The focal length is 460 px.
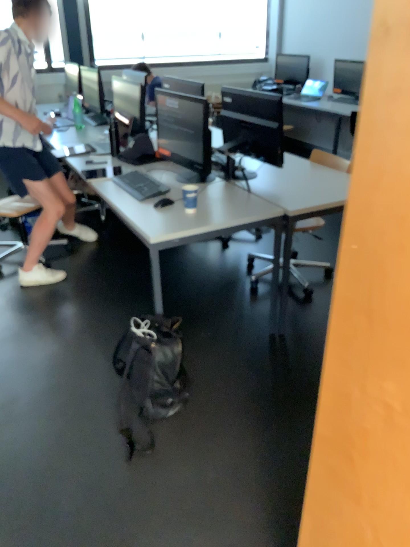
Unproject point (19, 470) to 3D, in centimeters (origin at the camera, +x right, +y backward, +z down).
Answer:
(-72, -179, 79)

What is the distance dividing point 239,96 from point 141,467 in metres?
2.04

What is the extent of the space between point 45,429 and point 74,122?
2862 mm

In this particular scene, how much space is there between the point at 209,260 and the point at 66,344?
1.28m

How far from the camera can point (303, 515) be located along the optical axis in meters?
1.02

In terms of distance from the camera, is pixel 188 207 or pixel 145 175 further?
pixel 145 175

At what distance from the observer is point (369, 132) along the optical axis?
2.04ft

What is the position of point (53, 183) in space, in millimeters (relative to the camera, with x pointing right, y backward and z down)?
(-949, -2902, -527)

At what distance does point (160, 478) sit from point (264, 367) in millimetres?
801

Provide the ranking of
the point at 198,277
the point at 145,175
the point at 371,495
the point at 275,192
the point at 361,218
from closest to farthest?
the point at 361,218 < the point at 371,495 < the point at 275,192 < the point at 145,175 < the point at 198,277

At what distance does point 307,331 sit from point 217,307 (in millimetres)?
568

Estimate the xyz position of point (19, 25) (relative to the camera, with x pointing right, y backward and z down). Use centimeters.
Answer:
(-100, -250, -131)

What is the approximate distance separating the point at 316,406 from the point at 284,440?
3.71 feet

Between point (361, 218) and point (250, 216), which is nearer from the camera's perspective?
point (361, 218)

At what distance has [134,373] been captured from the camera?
1.96m

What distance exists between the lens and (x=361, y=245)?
0.68 metres

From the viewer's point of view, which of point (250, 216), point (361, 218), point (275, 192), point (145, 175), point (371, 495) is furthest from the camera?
point (145, 175)

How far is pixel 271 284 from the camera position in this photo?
251cm

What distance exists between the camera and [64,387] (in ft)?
7.24

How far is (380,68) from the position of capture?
1.90 feet

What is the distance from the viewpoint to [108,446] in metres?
1.89

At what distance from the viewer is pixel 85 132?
12.9 feet

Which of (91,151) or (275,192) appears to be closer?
(275,192)
